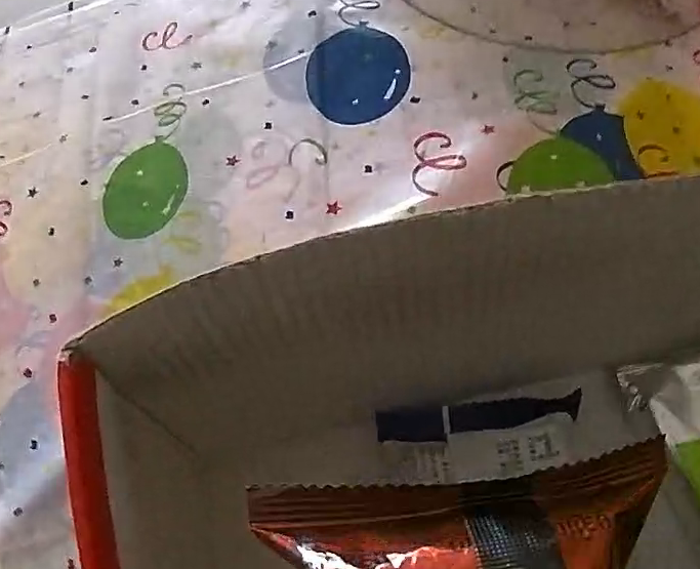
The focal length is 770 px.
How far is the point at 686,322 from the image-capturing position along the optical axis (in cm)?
22.4

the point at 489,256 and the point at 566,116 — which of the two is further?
the point at 566,116

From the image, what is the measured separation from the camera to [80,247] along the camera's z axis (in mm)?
300

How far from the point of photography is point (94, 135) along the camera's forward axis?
0.32m

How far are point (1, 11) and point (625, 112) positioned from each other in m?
0.33

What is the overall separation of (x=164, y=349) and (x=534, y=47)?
216 millimetres

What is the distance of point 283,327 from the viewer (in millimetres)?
182

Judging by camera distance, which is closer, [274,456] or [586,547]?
[586,547]

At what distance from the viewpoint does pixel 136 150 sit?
12.45 inches

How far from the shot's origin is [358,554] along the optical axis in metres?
0.13

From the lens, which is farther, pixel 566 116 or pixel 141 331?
pixel 566 116

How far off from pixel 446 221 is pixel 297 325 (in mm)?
45

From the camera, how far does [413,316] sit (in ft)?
0.62

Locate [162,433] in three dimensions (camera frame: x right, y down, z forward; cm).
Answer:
(-5.3, 3.9, 20.8)

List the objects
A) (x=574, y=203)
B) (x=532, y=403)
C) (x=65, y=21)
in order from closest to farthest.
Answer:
(x=574, y=203)
(x=532, y=403)
(x=65, y=21)

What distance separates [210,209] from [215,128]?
40mm

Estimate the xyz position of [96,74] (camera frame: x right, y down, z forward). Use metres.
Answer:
(-0.120, -0.102, 0.341)

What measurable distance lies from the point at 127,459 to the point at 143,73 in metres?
0.22

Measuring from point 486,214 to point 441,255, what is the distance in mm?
16

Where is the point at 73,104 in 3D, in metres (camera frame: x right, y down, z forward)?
(-0.129, -0.087, 0.335)

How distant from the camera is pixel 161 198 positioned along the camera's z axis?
304mm

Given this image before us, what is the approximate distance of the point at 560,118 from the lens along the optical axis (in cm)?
29.6

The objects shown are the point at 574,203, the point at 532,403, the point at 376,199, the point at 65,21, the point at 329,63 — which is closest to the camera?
the point at 574,203
